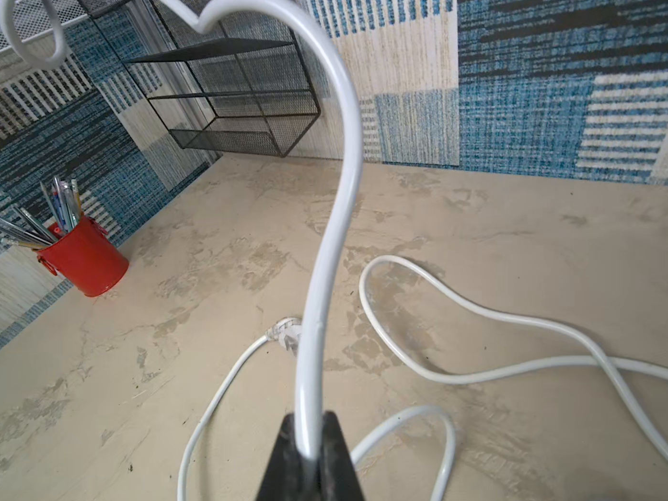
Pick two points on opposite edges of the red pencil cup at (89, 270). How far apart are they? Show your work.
Real size ≈ 11.3 cm
Edges: (64, 235), (105, 291)
Apparent size = √((105 − 64)² + (291 − 235)²) = 69 px
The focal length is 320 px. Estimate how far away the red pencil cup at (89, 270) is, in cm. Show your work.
Distance from the camera = focal length × real size ÷ apparent size = 320 × 11.3 ÷ 69 = 52.4 cm
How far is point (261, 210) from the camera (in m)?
0.600
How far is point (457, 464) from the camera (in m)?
0.251
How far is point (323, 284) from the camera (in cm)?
10.0
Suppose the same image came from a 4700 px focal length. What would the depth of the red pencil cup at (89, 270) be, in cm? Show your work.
Distance from the camera = focal length × real size ÷ apparent size = 4700 × 11.3 ÷ 69 = 769.7 cm
